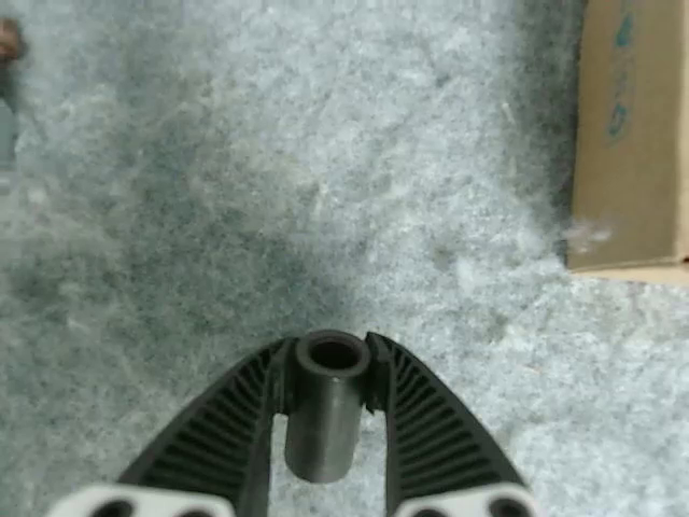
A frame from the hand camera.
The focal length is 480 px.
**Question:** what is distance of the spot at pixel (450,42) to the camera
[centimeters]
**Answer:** The camera is 15.2 centimeters from the spot at pixel (450,42).

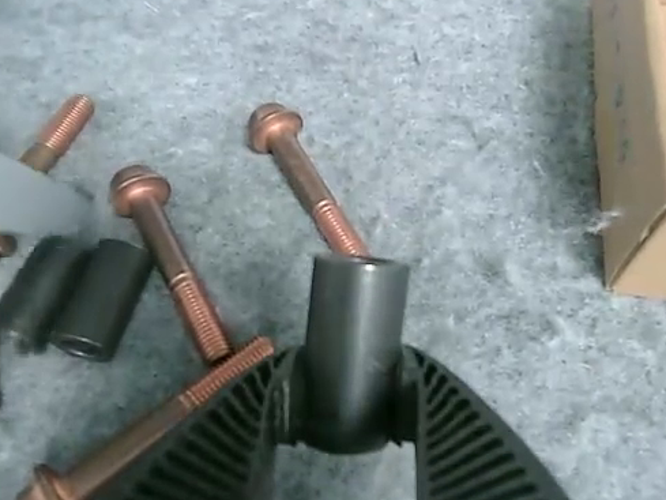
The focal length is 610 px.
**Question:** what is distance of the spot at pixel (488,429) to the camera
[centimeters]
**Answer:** The camera is 10.0 centimeters from the spot at pixel (488,429).

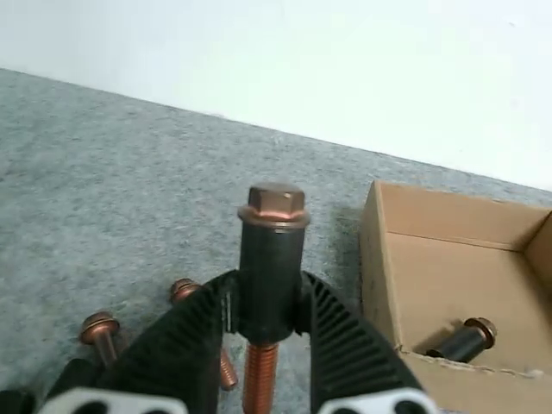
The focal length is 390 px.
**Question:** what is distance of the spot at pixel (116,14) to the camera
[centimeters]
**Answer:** The camera is 44.5 centimeters from the spot at pixel (116,14).

